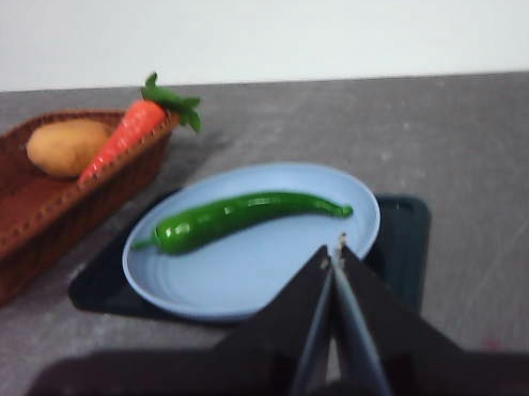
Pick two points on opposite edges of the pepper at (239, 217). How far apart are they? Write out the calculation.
Real size ≈ 14.5 cm
Opposite edges: (150, 237), (324, 199)
Apparent size = √((324 − 150)² + (237 − 199)²) = 178 px
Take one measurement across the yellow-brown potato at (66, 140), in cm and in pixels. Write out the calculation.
Real size ≈ 6.6 cm
Opposite edges: (45, 171), (82, 118)
Apparent size = √((82 − 45)² + (171 − 118)²) = 65 px
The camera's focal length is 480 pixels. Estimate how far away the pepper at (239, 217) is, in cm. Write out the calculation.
Depth = focal length × real size ÷ apparent size = 480 × 14.5 ÷ 178 = 39.1 cm
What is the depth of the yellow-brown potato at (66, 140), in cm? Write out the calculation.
Depth = focal length × real size ÷ apparent size = 480 × 6.6 ÷ 65 = 48.7 cm
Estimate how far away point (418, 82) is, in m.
0.725
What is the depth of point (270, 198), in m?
0.419
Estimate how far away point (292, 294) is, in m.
0.100
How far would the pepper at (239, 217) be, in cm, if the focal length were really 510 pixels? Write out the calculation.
Depth = focal length × real size ÷ apparent size = 510 × 14.5 ÷ 178 = 41.5 cm
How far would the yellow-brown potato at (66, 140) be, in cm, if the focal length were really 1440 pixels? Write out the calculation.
Depth = focal length × real size ÷ apparent size = 1440 × 6.6 ÷ 65 = 146.2 cm
